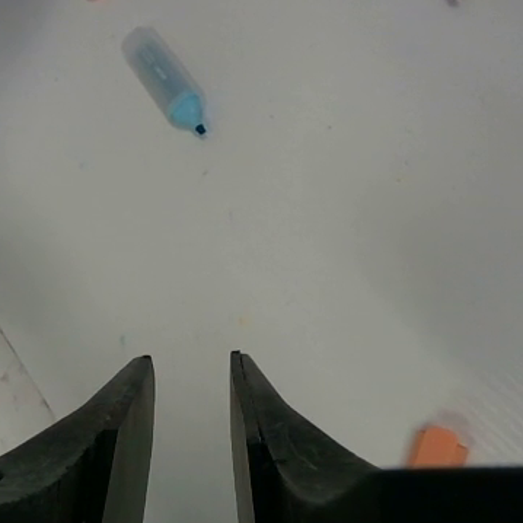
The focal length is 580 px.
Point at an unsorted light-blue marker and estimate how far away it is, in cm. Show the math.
Position in the image: (171, 85)
Opposite edges: (150, 96), (186, 70)
Apparent size = √((186 - 150)² + (96 - 70)²) = 44 px
Real size ≈ 2.9 cm
Distance = focal length × real size / apparent size = 580 × 2.9 / 44 = 38.2 cm
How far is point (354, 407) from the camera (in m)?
0.29
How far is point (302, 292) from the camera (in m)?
0.32
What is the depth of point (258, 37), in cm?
35.8
